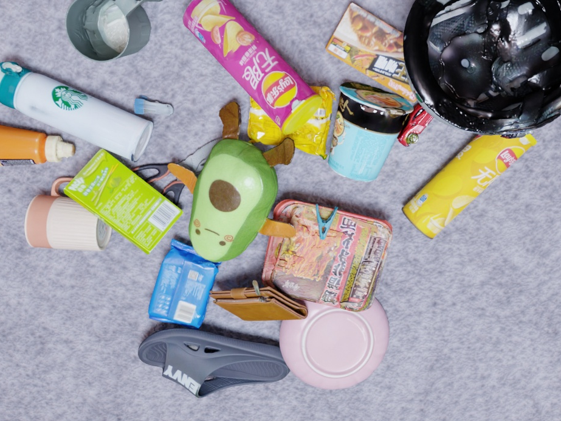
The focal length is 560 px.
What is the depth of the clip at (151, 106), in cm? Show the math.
Edges: (133, 105), (173, 107)
Actual size ≈ 6.0 cm
Apparent size = √((173 - 133)² + (107 - 105)²) = 40 px
Distance from the camera = focal length × actual size / apparent size = 560 × 6.0 / 40 = 84.0 cm
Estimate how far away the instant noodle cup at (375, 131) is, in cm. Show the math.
Edges: (380, 89), (351, 179)
Actual size ≈ 13.8 cm
Apparent size = √((380 - 351)² + (179 - 89)²) = 95 px
Distance from the camera = focal length × actual size / apparent size = 560 × 13.8 / 95 = 81.3 cm
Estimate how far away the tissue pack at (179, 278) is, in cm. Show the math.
Edges: (191, 246), (168, 322)
Actual size ≈ 13.4 cm
Apparent size = √((191 - 168)² + (322 - 246)²) = 79 px
Distance from the camera = focal length × actual size / apparent size = 560 × 13.4 / 79 = 95.0 cm
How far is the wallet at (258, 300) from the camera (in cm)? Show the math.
Edges: (216, 304), (303, 304)
Actual size ≈ 14.1 cm
Apparent size = 303 - 216 = 87 px
Distance from the camera = focal length × actual size / apparent size = 560 × 14.1 / 87 = 90.8 cm
